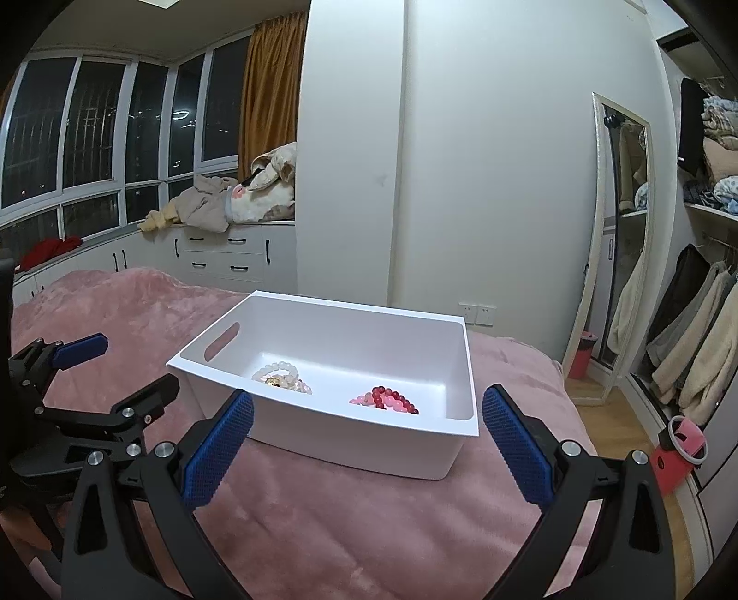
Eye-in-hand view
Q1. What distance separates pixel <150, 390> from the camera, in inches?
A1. Somewhere near 4.7 inches.

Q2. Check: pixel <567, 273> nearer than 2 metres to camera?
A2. Yes.

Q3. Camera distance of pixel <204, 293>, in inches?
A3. Somewhere near 24.2 inches.

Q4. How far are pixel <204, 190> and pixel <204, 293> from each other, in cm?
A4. Estimated: 136.2 centimetres.

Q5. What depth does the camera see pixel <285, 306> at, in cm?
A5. Maybe 36.8 centimetres.

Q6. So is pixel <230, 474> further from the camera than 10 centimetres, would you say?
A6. Yes.

